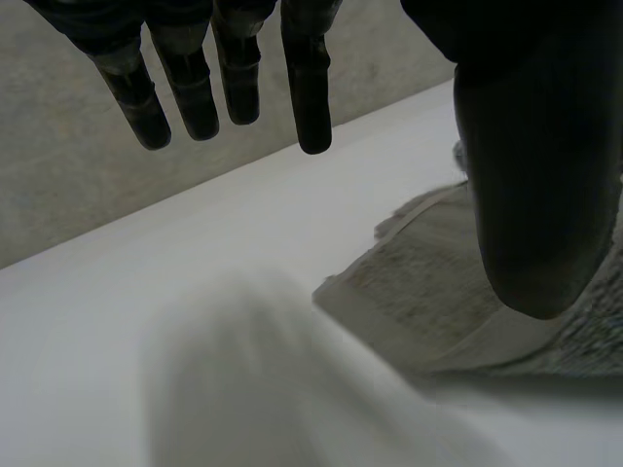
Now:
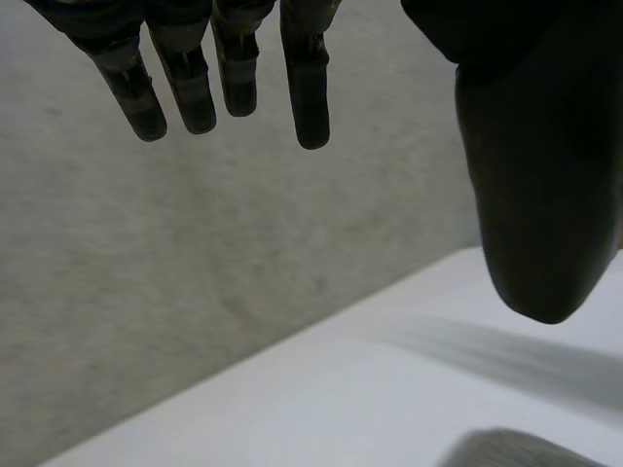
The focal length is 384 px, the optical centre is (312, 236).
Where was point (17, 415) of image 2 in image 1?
[86, 171]
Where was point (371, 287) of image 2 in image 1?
[424, 81]
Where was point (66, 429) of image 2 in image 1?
[133, 191]
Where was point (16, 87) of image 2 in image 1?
out of view
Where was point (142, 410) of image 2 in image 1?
[201, 181]
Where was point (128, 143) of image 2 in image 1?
out of view
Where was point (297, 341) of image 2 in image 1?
[350, 125]
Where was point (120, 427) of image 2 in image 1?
[183, 193]
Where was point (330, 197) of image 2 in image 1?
out of view
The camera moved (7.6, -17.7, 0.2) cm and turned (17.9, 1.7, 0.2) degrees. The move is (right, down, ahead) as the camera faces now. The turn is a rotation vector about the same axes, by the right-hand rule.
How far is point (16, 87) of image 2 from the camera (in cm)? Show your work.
In image 1: out of view, so can't triangulate
Depth by eye ~ 54.2 cm
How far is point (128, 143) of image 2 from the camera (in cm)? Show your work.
In image 1: out of view, so can't triangulate
Depth by eye ~ 61.3 cm
